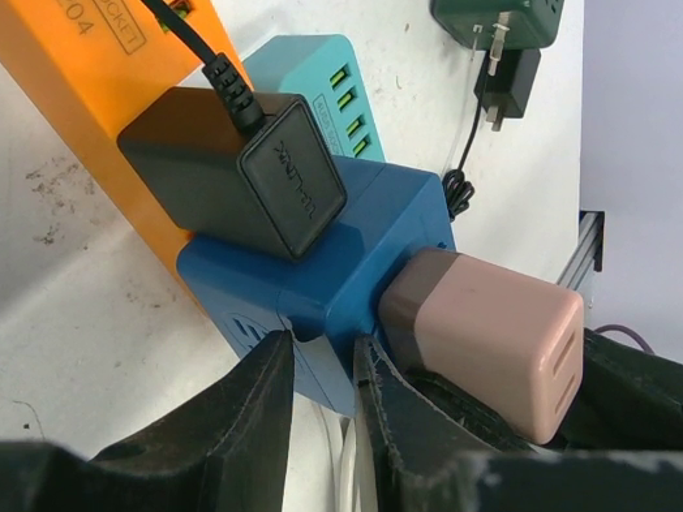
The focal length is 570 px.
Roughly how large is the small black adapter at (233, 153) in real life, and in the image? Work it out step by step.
Real size ≈ 5.4 cm
Edge pixels: (182, 87), (308, 250)
Size in the image = √((308 − 182)² + (250 − 87)²) = 206 px
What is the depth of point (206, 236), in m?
0.16
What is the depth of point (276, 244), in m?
0.14
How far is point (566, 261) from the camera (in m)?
0.64
